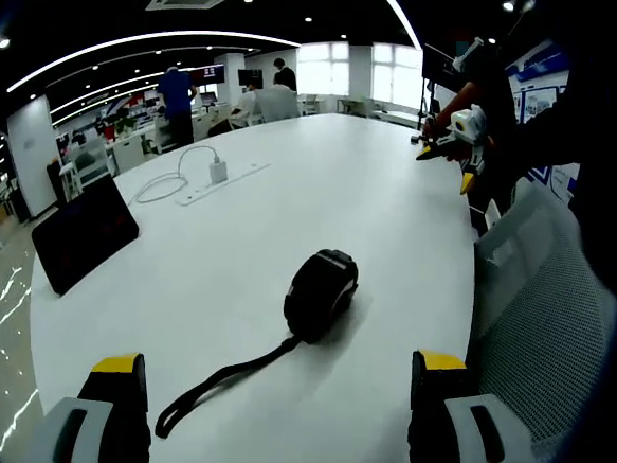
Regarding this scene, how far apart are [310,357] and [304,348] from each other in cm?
1.3

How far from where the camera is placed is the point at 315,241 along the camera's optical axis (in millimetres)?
367

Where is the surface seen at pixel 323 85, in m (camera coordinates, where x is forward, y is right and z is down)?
(4.963, 0.460, -3.789)

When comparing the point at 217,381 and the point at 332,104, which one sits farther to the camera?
the point at 332,104

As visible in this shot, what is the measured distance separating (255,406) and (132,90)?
6883mm

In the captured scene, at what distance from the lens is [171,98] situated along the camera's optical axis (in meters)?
2.079

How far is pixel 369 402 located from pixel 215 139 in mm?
1173

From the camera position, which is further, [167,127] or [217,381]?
[167,127]

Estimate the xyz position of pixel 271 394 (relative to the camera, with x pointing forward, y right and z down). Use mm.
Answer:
(175, -33, 157)

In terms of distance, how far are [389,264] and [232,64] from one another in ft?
21.829

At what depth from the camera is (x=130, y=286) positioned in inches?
10.34

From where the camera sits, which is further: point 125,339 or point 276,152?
point 276,152

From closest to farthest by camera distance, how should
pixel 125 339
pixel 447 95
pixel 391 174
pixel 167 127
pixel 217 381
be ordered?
pixel 217 381, pixel 125 339, pixel 391 174, pixel 167 127, pixel 447 95

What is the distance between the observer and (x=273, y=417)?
0.509ft

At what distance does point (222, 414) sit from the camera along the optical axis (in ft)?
0.494

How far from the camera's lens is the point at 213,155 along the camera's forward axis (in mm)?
766

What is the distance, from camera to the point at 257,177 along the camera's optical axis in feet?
1.879

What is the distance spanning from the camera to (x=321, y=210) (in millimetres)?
444

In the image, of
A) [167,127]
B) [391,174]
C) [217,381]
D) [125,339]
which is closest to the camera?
[217,381]

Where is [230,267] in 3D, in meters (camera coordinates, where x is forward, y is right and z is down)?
(0.310, -0.113, 0.052)

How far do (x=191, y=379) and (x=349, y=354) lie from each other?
0.173 m

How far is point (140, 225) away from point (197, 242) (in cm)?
18.3

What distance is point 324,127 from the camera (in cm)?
120.0
